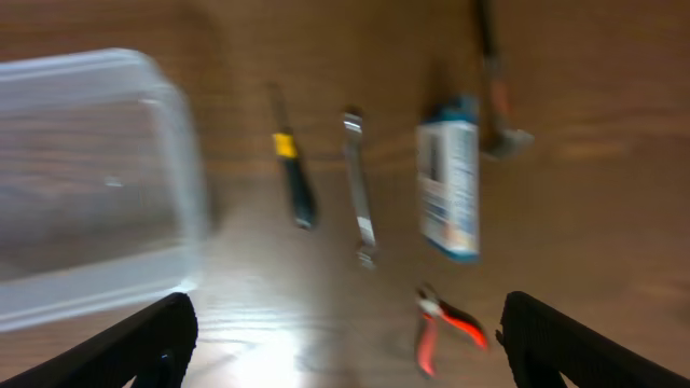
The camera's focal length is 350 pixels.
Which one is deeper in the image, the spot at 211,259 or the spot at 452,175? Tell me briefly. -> That's the spot at 211,259.
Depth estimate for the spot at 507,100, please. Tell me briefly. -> Its depth is about 381 millimeters.
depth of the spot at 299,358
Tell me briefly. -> Roughly 393 millimeters.
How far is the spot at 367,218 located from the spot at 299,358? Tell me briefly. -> About 177 millimeters, straight-line.
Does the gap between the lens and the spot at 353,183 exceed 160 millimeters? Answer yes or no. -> yes
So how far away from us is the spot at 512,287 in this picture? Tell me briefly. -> Its depth is about 410 millimeters.
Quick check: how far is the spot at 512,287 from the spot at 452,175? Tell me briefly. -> Estimated: 195 millimeters.
